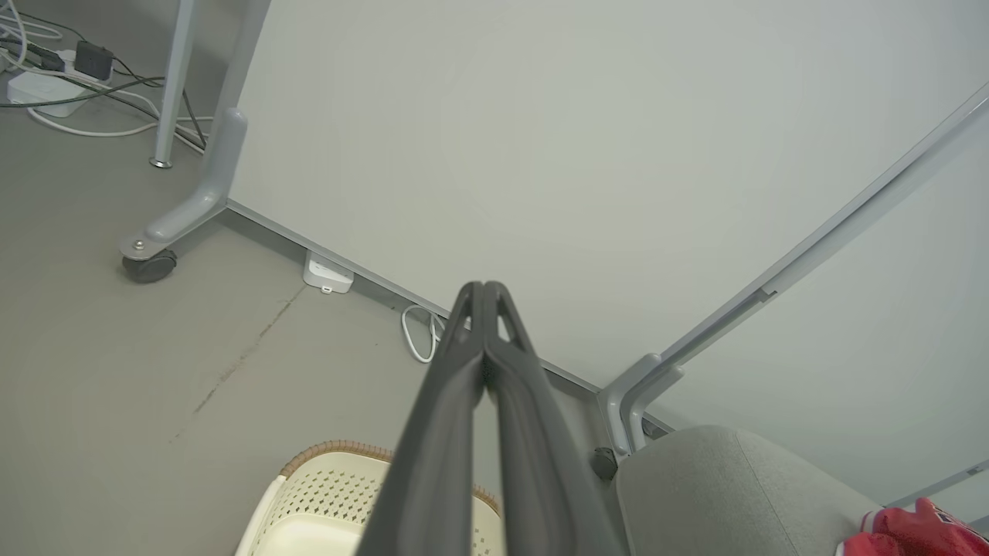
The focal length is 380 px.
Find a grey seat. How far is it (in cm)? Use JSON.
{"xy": [722, 495], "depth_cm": 50.7}
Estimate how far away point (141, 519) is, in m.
0.377
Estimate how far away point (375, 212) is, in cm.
68.8
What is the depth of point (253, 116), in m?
0.605
